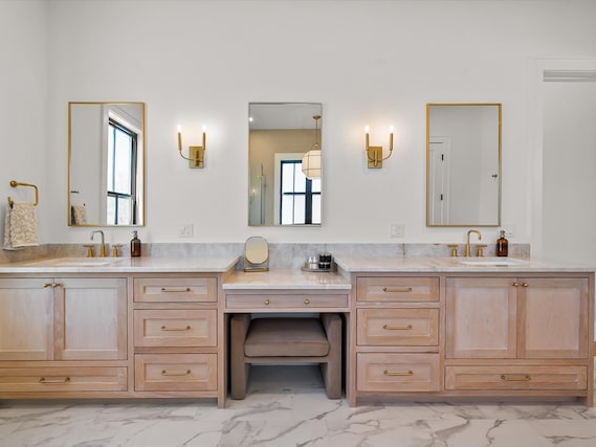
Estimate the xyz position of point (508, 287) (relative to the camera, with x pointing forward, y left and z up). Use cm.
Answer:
(227, -122, -37)

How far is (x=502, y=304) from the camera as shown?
227cm

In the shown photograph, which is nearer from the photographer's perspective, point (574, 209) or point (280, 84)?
point (280, 84)

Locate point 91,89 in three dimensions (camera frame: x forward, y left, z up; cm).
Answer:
(275, 151, 98)

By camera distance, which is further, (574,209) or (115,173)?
(574,209)

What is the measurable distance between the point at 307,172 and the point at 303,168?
0.04m

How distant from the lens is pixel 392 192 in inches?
112

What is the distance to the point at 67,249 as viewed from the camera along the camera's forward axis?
108 inches

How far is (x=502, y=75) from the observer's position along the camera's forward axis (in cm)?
285

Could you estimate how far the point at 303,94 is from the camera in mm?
2805

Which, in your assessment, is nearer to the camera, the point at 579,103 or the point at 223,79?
the point at 223,79

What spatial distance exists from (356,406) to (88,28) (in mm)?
3150

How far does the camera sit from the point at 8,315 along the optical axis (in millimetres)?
2151

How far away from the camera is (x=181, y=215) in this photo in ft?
9.15

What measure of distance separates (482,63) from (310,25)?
1.29 meters

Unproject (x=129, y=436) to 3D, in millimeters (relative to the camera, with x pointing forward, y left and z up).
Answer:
(1927, 862, -1086)

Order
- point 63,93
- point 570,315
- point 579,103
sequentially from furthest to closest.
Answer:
point 579,103 → point 63,93 → point 570,315

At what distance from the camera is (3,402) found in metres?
2.23

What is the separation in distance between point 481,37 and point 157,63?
7.78 feet

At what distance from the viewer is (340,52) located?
9.22ft

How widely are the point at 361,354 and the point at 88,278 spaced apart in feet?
5.40

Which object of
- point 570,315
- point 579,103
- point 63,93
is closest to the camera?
point 570,315

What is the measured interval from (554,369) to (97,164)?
3.25 metres
